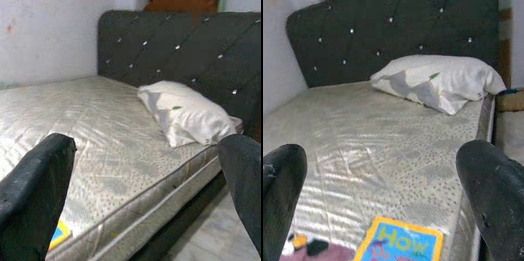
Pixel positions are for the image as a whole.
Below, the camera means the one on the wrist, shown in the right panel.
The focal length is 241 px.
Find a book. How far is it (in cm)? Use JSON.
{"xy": [398, 252], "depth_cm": 44.9}
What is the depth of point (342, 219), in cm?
57.3
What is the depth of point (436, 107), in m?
0.950
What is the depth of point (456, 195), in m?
0.557
